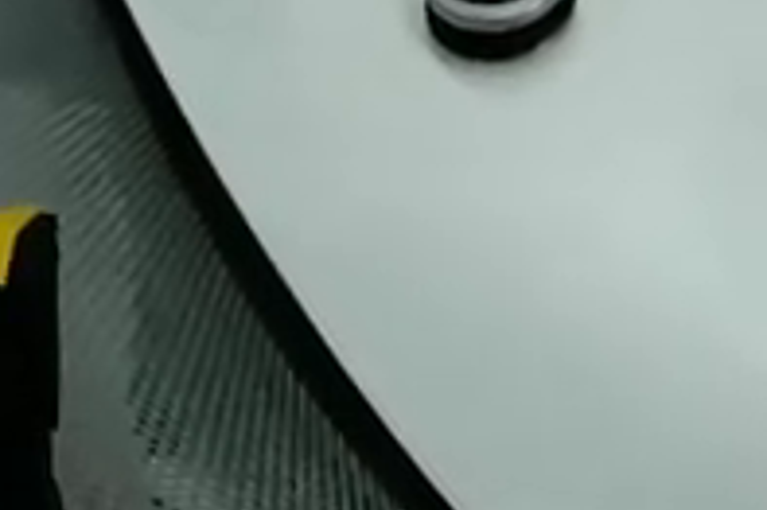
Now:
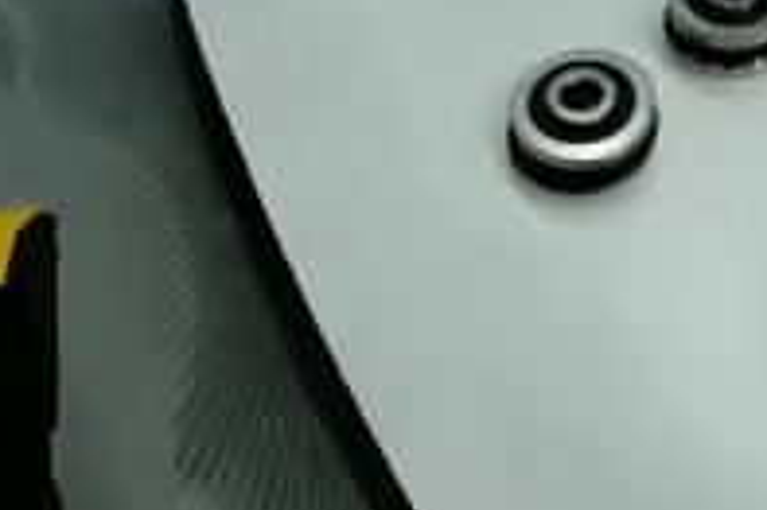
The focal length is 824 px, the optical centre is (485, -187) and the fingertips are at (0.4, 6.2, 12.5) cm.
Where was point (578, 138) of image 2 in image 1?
out of view
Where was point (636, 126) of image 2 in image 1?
out of view
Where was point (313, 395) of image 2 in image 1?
[263, 318]
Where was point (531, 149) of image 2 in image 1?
[447, 15]
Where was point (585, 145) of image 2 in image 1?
[502, 6]
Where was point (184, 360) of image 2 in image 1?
[128, 301]
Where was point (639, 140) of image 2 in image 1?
out of view
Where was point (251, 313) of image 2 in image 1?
[190, 242]
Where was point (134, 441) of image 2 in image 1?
[91, 393]
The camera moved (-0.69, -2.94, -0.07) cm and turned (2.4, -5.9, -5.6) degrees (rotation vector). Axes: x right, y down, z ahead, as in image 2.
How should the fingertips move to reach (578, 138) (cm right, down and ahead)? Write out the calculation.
Match in image 1: out of view, so can't triangulate
Estimated depth ≈ 21.3 cm
Right of the camera ≈ 2.5 cm
Down from the camera ≈ 8.9 cm
From the fingertips = (right, down, depth) - fingertips = (2.5, 8.9, 21.3) - (0.4, 6.2, 12.5) = (2.1, 2.7, 8.8) cm
Would closing now pinch that exact spot? no
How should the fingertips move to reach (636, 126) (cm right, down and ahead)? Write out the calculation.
Match in image 1: out of view, so can't triangulate
Estimated depth ≈ 21.4 cm
Right of the camera ≈ 4.2 cm
Down from the camera ≈ 8.7 cm
From the fingertips = (right, down, depth) - fingertips = (4.2, 8.7, 21.4) - (0.4, 6.2, 12.5) = (3.8, 2.5, 8.9) cm
Would closing now pinch that exact spot? no
